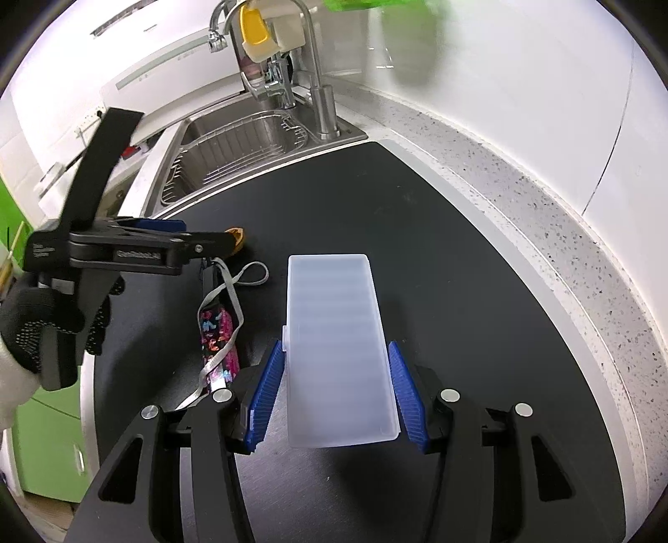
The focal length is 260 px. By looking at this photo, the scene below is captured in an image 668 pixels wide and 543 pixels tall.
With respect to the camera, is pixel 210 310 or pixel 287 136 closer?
pixel 210 310

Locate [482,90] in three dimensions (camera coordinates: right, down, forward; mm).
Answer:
(153, -202, 177)

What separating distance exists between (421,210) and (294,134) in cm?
33.3

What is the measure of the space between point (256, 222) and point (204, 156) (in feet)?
1.52

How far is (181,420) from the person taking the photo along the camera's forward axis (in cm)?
6.4

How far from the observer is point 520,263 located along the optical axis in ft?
0.64

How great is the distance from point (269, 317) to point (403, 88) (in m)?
0.37

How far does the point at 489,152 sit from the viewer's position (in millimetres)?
208

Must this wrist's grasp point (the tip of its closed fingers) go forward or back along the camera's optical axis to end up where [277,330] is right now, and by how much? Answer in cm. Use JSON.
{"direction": "forward", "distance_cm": 6.1}

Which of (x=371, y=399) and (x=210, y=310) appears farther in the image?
(x=210, y=310)

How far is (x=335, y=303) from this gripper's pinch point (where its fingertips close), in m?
0.03

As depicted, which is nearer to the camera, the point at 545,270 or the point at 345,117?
the point at 545,270

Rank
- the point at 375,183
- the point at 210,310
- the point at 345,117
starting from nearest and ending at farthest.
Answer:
the point at 210,310 → the point at 375,183 → the point at 345,117

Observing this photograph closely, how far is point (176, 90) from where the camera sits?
0.62 meters

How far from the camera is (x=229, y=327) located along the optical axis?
0.18m

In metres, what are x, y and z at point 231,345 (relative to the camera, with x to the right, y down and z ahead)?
(-0.074, 0.043, 0.166)

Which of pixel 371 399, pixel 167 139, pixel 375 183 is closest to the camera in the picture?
pixel 371 399

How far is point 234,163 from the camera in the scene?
0.59m

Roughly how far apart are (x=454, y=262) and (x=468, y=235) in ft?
0.13

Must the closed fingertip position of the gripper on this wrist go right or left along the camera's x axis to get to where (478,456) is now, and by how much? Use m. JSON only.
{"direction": "right", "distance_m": 0.034}

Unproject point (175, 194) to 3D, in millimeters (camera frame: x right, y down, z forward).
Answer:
(-303, -170, 392)

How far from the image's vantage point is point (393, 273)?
0.21 meters

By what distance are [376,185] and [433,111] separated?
14.3cm

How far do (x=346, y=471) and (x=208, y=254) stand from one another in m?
0.17

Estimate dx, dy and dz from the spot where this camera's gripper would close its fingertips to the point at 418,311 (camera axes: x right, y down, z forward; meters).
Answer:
(0.060, -0.016, 0.055)

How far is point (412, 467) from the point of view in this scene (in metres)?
0.12

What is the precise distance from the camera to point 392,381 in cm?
10.8
